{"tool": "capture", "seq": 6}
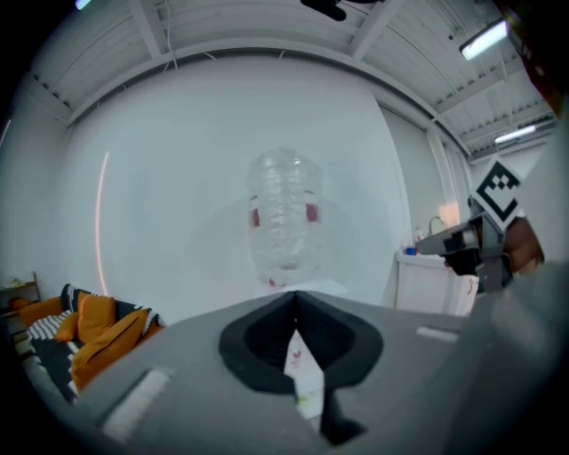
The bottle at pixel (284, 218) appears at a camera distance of forty centimetres.
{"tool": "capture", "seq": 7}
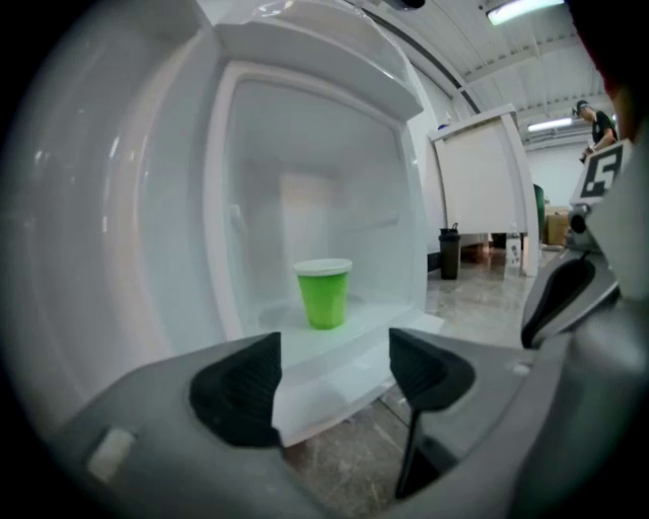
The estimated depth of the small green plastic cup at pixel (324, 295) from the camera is sixteen centimetres.
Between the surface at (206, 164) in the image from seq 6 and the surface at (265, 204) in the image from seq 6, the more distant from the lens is the surface at (206, 164) in the image from seq 6.
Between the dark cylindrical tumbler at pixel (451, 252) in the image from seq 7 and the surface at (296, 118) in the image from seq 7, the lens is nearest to the surface at (296, 118) in the image from seq 7.
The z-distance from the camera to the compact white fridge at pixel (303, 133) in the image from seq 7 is nineteen centimetres.
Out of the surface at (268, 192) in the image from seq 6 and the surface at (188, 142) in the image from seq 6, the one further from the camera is the surface at (188, 142) in the image from seq 6.
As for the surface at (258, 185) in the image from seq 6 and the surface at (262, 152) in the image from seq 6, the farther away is the surface at (262, 152) in the image from seq 6.
